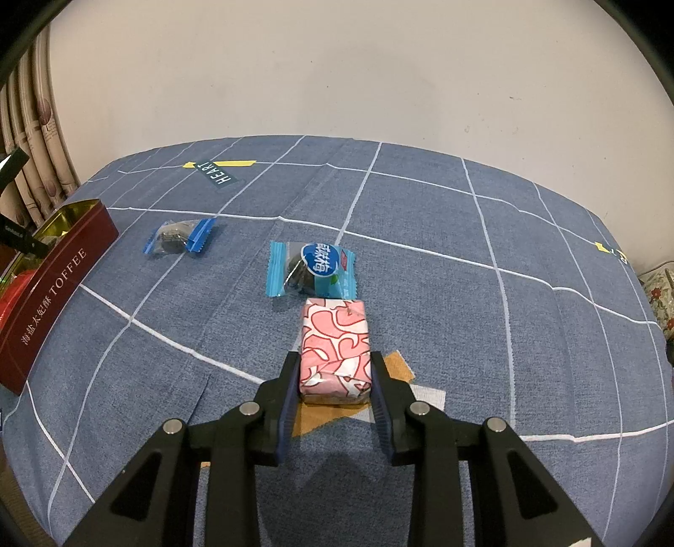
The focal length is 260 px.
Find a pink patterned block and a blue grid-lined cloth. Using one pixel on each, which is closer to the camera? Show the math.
Pink patterned block: pixel (335, 337), depth ~ 11.5 cm
Blue grid-lined cloth: pixel (485, 276), depth ~ 16.8 cm
Depths: 11.5 < 16.8
Closer to the camera: pink patterned block
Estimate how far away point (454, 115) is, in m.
0.280
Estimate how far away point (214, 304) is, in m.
0.155
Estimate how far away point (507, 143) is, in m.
0.274
